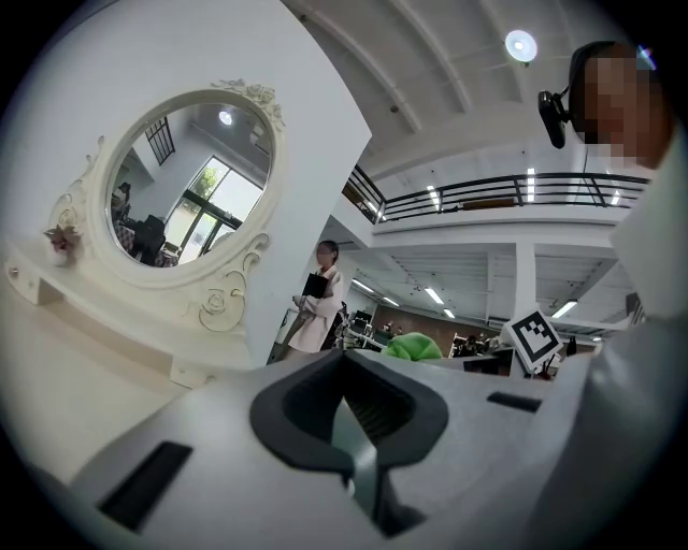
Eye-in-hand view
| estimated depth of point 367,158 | 4.6 m. |
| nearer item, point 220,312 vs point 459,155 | Point 220,312. |
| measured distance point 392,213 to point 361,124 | 2.7 m. |
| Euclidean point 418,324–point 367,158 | 6.0 m. |
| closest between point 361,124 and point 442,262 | Point 361,124. |
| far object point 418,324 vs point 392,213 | Point 418,324. |
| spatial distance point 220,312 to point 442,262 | 3.5 m. |
